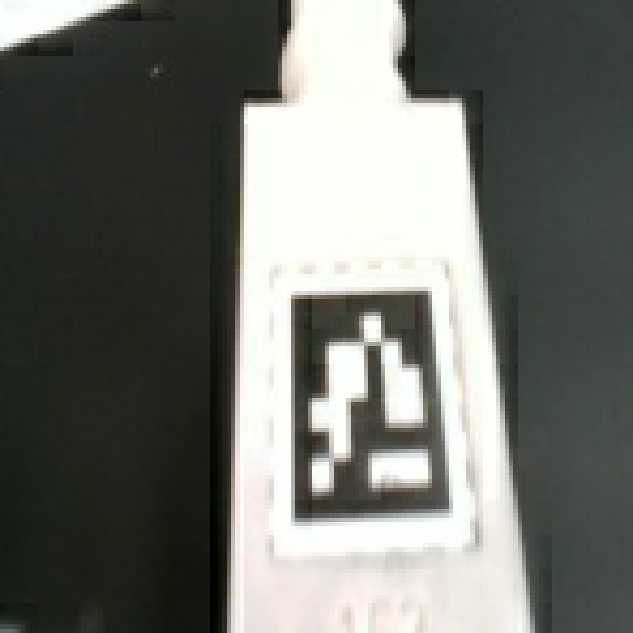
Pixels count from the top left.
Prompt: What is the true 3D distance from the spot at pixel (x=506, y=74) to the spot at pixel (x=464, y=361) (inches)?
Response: 3.3 inches

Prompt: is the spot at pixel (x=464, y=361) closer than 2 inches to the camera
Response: No

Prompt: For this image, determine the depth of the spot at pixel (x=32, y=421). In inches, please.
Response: 5.0 inches

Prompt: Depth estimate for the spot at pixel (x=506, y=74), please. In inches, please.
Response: 6.4 inches

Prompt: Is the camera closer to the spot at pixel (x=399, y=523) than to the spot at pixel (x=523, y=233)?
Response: Yes

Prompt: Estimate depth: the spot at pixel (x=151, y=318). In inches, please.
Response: 5.4 inches

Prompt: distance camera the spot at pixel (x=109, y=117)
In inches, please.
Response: 6.2 inches

